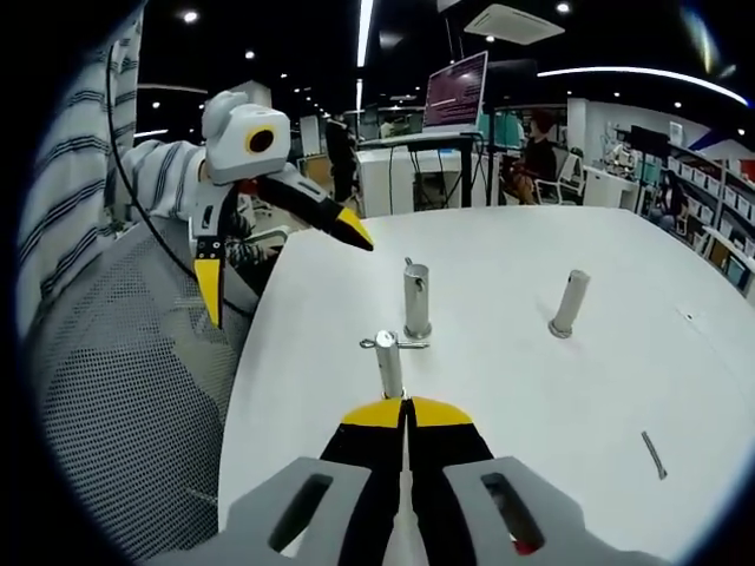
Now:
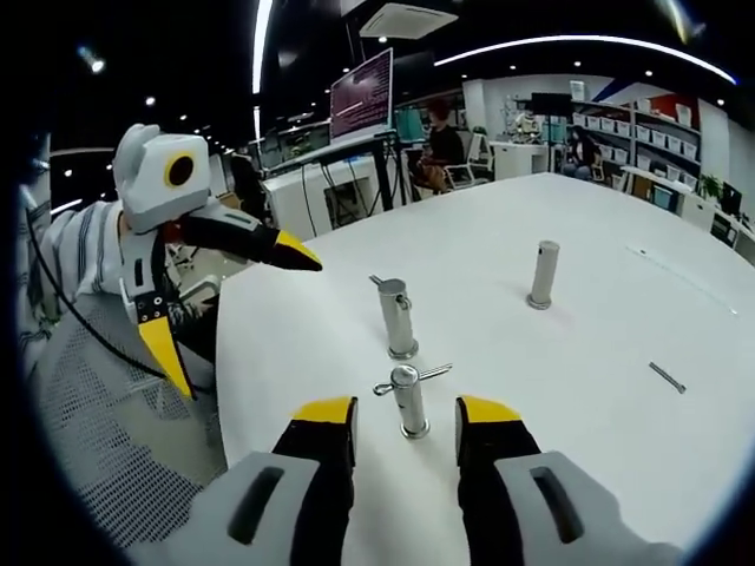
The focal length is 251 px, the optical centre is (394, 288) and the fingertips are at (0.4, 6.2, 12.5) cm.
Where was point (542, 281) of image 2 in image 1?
[566, 309]
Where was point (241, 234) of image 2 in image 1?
[309, 202]
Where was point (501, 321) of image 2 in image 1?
[516, 335]
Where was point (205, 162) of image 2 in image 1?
[286, 135]
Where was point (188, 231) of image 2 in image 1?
[262, 189]
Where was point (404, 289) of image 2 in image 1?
[426, 274]
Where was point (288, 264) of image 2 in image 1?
[344, 238]
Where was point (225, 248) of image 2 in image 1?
[294, 211]
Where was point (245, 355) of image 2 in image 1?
[288, 300]
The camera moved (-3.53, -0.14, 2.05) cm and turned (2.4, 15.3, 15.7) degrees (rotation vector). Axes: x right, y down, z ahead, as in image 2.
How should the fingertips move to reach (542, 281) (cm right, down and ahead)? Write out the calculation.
In image 1: (566, 309)
Lens distortion: too large to triangulate
Estimated depth ≈ 20.2 cm
Right of the camera ≈ 13.6 cm
Down from the camera ≈ -0.7 cm
Offset = (right, down, depth) - fingertips = (13.6, -0.7, 20.2) - (0.4, 6.2, 12.5) = (13.2, -6.9, 7.7) cm
Between the fingers? no
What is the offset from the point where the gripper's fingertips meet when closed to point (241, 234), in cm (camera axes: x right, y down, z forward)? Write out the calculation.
In image 1: (309, 202)
Lens distortion: too large to triangulate
Estimated depth ≈ 17.7 cm
Right of the camera ≈ -12.8 cm
Down from the camera ≈ -4.6 cm
Offset = (right, down, depth) - fingertips = (-12.8, -4.6, 17.7) - (0.4, 6.2, 12.5) = (-13.2, -10.8, 5.2) cm
Between the fingers? no
